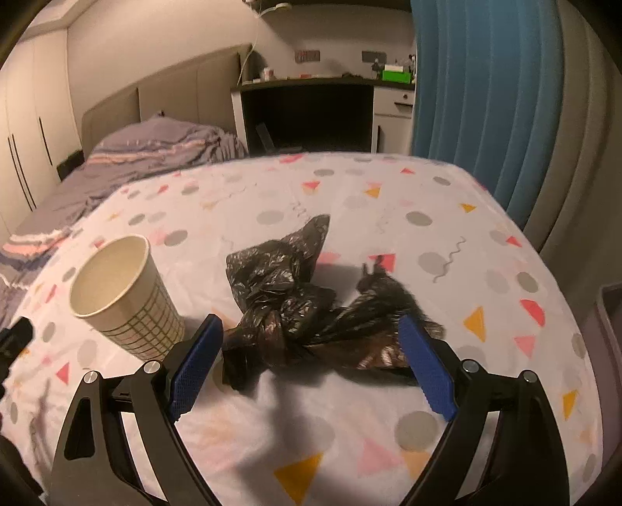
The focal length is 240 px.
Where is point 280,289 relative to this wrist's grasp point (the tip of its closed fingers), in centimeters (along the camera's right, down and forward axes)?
(-1.9, -1.6, 1.6)

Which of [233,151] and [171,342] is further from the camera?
[233,151]

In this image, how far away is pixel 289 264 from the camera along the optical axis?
0.158m

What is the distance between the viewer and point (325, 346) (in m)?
0.125

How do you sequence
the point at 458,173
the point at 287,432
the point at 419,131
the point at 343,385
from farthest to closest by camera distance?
the point at 419,131 → the point at 458,173 → the point at 343,385 → the point at 287,432

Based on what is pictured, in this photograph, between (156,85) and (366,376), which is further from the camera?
(156,85)

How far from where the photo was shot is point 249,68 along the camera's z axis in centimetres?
117.6

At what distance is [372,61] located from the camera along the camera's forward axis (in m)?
1.216

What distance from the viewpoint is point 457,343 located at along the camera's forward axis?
0.144 m

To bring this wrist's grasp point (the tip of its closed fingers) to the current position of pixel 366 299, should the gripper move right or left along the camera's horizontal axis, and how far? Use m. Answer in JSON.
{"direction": "right", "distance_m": 0.030}

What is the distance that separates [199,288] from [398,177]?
0.324m

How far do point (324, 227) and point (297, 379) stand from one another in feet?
0.352

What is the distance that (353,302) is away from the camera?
0.427ft

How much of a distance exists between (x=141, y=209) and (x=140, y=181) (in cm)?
18.3

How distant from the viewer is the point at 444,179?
0.352 meters

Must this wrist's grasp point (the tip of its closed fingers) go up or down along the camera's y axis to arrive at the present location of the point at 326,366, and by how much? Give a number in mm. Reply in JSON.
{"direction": "down", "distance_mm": 35}

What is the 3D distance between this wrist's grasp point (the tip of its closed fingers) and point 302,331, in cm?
0.8

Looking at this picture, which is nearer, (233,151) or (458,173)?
(458,173)

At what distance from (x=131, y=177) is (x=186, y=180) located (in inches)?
30.07

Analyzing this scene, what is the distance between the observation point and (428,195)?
12.11 inches

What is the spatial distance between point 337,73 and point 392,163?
142.0 centimetres

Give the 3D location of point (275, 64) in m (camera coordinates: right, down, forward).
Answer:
(-0.236, -1.327, 1.271)

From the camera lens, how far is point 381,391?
12.7 centimetres

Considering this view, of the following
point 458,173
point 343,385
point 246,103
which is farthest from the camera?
point 246,103

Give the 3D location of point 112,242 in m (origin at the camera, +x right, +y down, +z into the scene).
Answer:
(-0.139, -0.009, 0.127)

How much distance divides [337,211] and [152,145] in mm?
1422

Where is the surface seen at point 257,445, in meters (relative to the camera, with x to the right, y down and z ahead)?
(-0.030, 0.109, 0.104)
